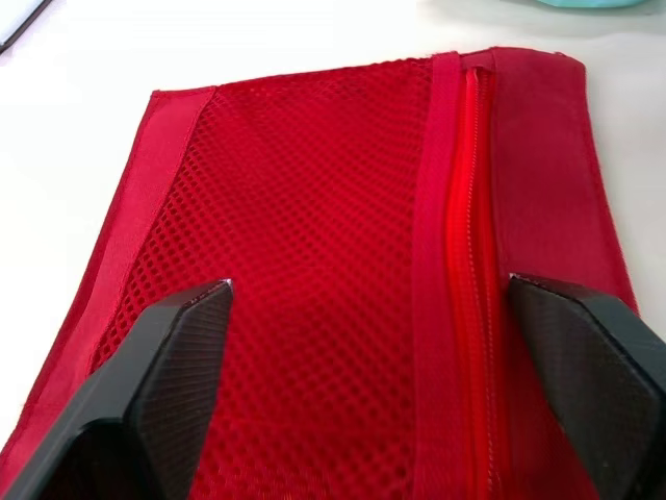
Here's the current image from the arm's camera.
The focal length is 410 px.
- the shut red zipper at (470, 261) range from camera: 0.10 meters
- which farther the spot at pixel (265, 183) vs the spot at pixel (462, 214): the spot at pixel (265, 183)
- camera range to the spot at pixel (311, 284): 0.11 meters
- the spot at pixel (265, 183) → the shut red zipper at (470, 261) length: 0.07 meters
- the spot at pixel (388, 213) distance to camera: 0.12 meters
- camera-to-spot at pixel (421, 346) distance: 0.09 meters
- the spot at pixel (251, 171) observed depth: 0.14 meters
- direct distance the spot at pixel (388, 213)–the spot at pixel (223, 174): 0.07 meters
